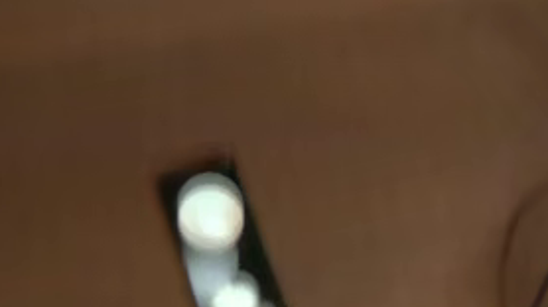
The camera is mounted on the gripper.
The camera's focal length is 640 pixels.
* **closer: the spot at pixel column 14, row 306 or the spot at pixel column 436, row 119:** the spot at pixel column 14, row 306
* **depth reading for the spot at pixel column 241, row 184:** 22.2 inches
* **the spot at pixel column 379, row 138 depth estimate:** 23.4 inches
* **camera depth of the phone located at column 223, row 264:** 21.2 inches
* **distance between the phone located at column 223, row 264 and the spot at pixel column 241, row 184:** 2.8 inches
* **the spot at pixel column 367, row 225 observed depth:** 22.3 inches
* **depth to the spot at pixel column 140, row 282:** 20.8 inches
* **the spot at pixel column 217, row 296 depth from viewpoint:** 20.8 inches
